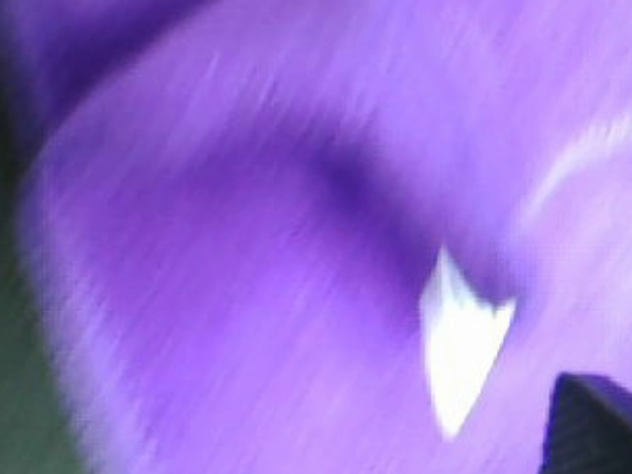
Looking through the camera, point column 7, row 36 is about 12.2 cm away.
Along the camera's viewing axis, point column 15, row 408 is 13.5 cm out.
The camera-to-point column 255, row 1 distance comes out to 13.4 cm.
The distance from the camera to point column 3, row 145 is 12.5 cm.
